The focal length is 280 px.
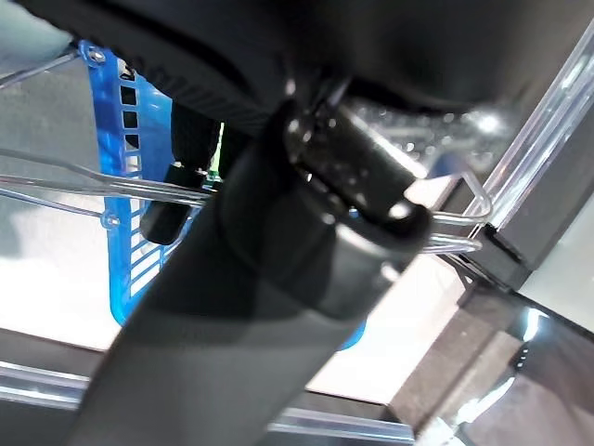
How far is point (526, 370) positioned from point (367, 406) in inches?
21.33

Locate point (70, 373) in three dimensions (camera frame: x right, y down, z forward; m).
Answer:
(-0.416, 0.246, 0.509)

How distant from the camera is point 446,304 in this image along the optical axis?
0.946 metres

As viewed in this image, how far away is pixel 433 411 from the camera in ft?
2.980

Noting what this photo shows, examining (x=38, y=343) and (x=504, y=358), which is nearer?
(x=38, y=343)

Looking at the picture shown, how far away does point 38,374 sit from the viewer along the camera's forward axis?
46.9 centimetres

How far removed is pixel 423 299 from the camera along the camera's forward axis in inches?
35.27

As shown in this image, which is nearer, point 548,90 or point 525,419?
point 548,90

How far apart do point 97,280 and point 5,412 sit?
23.6 cm

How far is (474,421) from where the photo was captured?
953mm

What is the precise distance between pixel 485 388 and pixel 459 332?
209mm

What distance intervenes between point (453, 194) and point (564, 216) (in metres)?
0.272

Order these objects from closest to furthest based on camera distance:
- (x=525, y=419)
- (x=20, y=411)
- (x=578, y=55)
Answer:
1. (x=20, y=411)
2. (x=578, y=55)
3. (x=525, y=419)

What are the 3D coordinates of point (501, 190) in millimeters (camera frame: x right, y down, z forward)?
(458, -110, 630)

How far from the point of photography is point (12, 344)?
0.502m

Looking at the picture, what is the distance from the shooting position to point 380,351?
916 millimetres

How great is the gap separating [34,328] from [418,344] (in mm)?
1036

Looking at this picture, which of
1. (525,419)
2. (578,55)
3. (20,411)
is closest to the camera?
(20,411)

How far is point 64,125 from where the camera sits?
443 millimetres

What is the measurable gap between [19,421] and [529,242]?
3.550 ft

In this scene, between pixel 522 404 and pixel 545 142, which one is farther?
pixel 522 404

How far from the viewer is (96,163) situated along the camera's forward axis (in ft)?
1.557

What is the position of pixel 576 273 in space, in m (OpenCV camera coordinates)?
(0.710, 0.088, 0.704)
